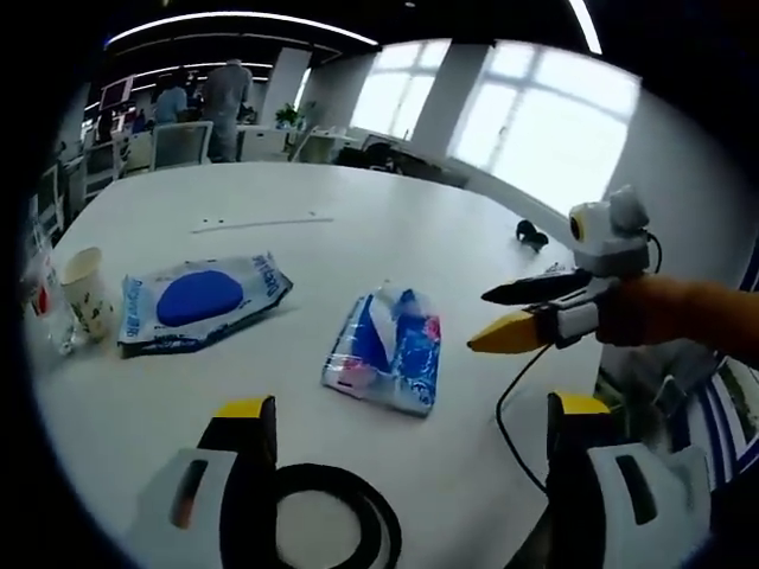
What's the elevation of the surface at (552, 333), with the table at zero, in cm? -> Approximately 13.0 centimeters.
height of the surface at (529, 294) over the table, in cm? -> Approximately 10.3 centimeters.
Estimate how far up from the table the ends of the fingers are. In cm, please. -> Approximately 9.4 centimeters.
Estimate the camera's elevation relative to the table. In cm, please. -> Approximately 20.2 centimeters.
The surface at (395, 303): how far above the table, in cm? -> Approximately 3.6 centimeters.
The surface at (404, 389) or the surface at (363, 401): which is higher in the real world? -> The surface at (404, 389).
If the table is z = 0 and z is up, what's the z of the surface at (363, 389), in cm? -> Approximately 1.8 centimeters.
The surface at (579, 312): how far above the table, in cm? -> Approximately 15.1 centimeters.
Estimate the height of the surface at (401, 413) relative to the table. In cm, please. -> Approximately 0.0 centimeters.
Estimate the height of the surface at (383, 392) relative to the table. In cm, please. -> Approximately 2.3 centimeters.
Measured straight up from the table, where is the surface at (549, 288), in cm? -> Approximately 12.3 centimeters.
